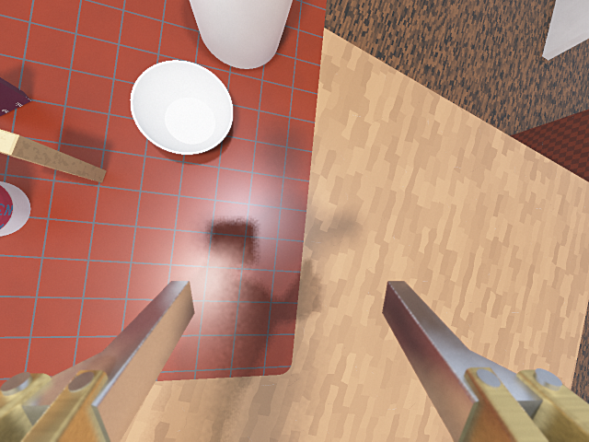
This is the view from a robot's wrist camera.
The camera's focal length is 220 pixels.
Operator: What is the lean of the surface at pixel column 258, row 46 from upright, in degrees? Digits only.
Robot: 5
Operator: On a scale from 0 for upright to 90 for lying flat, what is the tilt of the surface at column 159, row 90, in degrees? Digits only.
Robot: 36
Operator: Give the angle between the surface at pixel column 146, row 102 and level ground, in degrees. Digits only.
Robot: 56
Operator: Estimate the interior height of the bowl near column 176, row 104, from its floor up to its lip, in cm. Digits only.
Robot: 2.4
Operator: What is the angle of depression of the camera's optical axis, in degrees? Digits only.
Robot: 77
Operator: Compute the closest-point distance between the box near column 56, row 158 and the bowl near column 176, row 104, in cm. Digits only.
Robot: 4.7
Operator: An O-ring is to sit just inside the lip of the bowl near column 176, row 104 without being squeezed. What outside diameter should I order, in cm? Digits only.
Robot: 7.7
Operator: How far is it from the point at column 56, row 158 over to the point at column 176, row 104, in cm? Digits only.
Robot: 10.3
